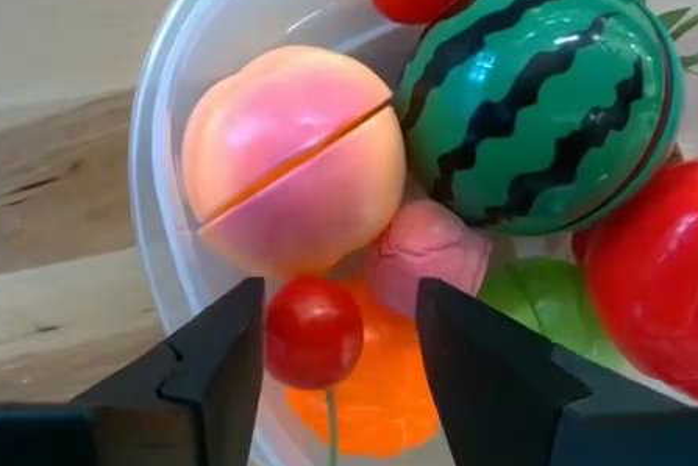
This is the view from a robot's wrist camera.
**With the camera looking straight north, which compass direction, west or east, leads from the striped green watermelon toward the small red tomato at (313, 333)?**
west

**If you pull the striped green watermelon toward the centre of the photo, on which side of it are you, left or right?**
left

